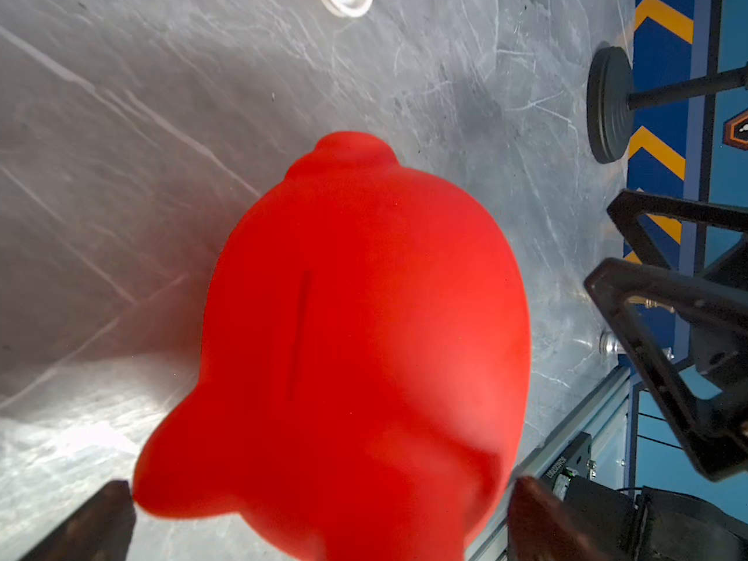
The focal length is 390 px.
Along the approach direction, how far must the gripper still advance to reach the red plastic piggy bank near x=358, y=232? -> Only counting the approach direction, the red plastic piggy bank near x=358, y=232 is forward of the fingertip plane by 23 mm.
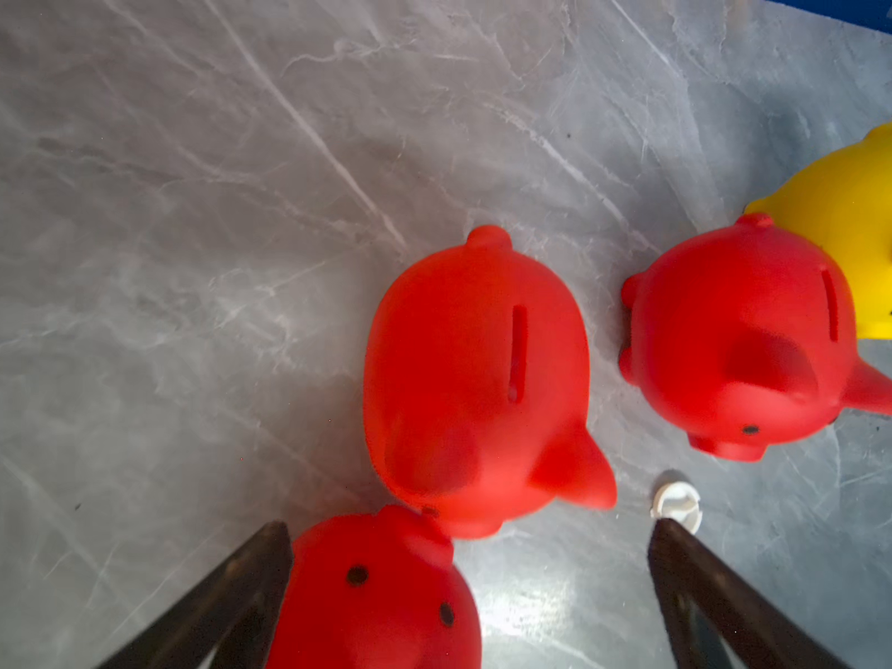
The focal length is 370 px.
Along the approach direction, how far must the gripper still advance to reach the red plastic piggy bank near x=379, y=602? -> Only counting the approach direction, the red plastic piggy bank near x=379, y=602 is forward of the fingertip plane by 14 mm.
